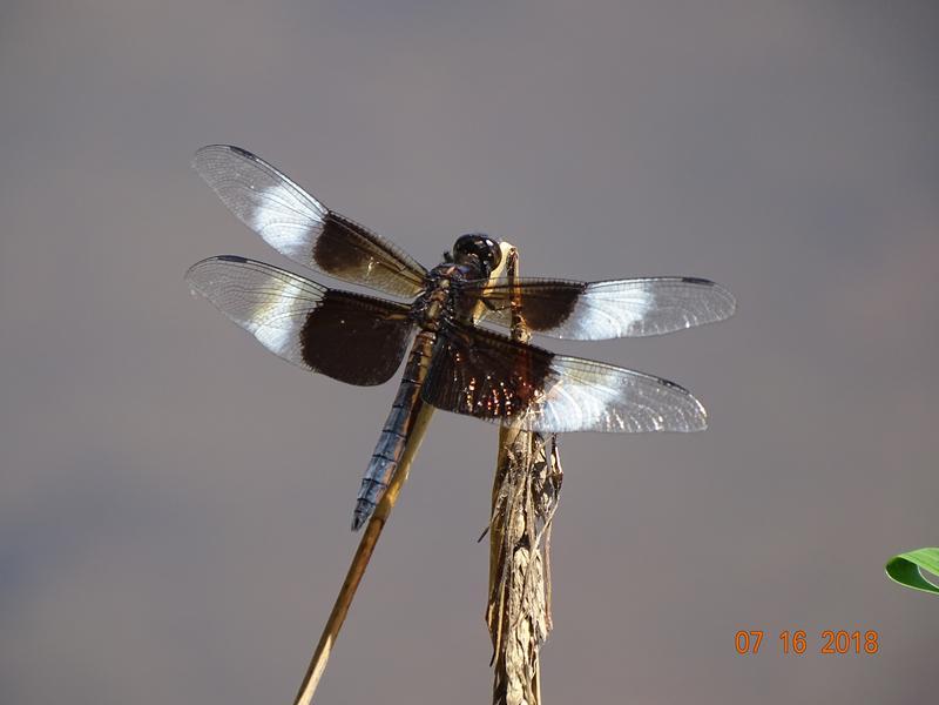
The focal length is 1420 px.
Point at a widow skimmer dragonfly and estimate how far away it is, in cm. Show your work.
Location: (440, 323)
Edges: (191, 267), (703, 408)
Size in the image = √((703 - 191)² + (408 - 267)²) = 531 px
Real size ≈ 7.2 cm
Distance from the camera = focal length × real size / size in the image = 1420 × 7.2 / 531 = 19.3 cm
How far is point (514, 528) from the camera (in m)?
0.182
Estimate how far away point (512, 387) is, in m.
0.183
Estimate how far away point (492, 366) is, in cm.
18.5
